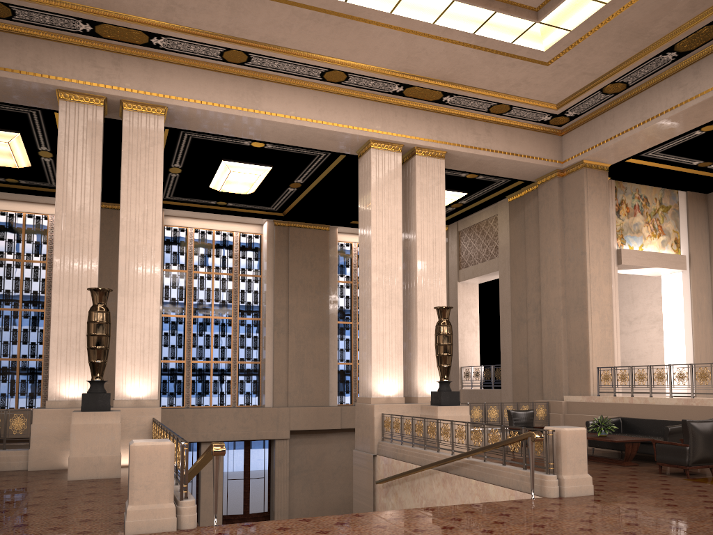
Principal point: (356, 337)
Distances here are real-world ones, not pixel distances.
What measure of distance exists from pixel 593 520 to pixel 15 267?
16.1 meters

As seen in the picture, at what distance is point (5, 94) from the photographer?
1060cm

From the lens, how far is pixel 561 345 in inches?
554

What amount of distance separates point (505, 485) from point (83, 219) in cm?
806

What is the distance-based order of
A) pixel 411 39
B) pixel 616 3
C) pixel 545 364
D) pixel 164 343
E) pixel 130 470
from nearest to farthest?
pixel 130 470
pixel 616 3
pixel 411 39
pixel 545 364
pixel 164 343

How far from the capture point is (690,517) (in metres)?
6.14

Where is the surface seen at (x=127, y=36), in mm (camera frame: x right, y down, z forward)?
(-3889, -5106, 10398)

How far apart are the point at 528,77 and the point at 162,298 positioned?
11.5 metres

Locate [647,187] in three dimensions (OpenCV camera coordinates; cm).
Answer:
(734, -379, 1548)

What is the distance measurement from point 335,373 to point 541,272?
7241 mm

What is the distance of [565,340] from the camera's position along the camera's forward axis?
14.1 m

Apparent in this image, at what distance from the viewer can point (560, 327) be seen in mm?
14103

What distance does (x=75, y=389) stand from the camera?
1021 cm

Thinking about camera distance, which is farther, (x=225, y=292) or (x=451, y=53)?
(x=225, y=292)

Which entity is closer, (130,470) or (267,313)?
(130,470)

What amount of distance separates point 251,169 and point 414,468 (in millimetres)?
8132

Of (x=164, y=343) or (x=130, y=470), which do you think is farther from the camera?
(x=164, y=343)

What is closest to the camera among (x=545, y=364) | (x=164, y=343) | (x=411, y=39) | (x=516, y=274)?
(x=411, y=39)

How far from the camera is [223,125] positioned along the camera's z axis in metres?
11.9

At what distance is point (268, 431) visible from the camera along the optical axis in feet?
58.4

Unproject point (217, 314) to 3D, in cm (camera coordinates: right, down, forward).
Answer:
(-419, -71, 1849)

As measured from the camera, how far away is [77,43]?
10461 millimetres

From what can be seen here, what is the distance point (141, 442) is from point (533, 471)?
4.38 meters
